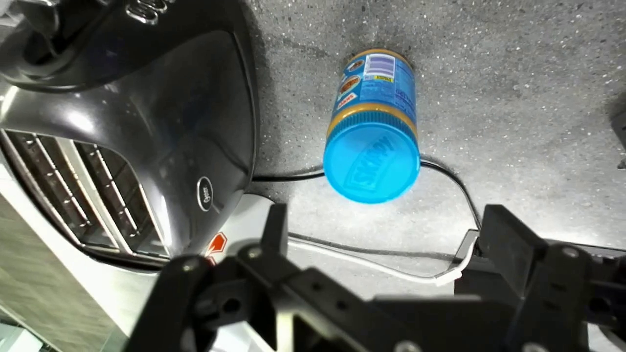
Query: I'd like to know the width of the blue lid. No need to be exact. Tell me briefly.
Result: Around 7 centimetres, I'd say.
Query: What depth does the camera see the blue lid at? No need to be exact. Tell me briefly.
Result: Maybe 27 centimetres.
